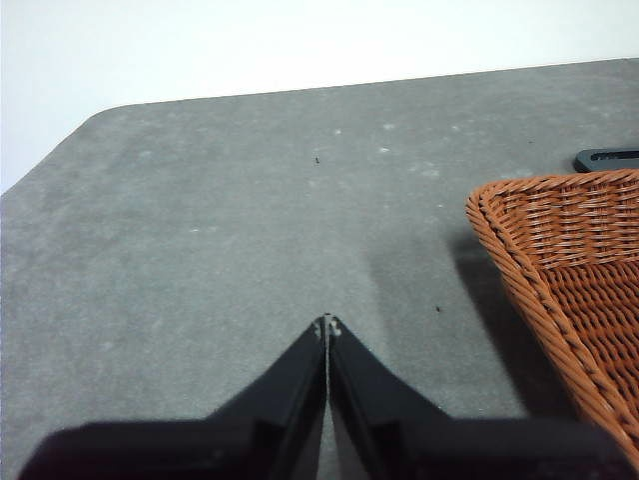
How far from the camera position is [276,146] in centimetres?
54.8

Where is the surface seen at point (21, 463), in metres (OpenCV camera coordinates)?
(-0.156, 0.114, 0.230)

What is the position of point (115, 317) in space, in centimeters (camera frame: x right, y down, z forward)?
(-14.7, 5.3, 31.6)

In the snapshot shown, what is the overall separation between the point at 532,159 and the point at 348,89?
34.0cm

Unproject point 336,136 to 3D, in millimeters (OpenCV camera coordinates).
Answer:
(12, -128, 559)

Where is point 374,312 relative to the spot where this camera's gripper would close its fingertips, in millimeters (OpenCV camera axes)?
(32, 21, 168)

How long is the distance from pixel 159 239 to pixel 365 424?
35.2 centimetres

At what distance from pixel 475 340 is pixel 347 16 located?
57.1 cm

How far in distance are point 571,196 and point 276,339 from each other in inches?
8.49

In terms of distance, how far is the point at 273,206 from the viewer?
16.84 inches

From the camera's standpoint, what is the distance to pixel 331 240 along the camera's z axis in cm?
37.5

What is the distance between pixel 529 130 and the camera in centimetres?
53.0

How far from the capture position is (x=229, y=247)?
1.237 feet

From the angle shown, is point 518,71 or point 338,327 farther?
point 518,71

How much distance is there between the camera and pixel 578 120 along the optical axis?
1.779 ft

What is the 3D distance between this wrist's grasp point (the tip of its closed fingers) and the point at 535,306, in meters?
0.12

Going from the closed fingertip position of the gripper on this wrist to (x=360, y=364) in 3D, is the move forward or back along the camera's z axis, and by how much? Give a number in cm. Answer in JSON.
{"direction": "back", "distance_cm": 3.3}

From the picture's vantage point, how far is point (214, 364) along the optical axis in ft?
0.90

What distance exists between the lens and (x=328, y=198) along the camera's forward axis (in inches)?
17.05

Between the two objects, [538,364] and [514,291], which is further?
[538,364]

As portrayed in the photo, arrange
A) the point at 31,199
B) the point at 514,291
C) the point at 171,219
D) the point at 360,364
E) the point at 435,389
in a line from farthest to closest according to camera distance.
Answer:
the point at 31,199
the point at 171,219
the point at 435,389
the point at 514,291
the point at 360,364

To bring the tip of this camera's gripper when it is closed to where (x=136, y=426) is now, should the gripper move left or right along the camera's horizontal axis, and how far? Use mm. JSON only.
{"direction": "left", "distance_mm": 23}

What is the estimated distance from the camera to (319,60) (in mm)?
711

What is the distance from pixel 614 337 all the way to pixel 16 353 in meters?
0.36

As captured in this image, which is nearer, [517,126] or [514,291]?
[514,291]

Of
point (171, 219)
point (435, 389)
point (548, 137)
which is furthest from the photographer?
point (548, 137)

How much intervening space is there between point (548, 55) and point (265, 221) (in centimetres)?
61.1
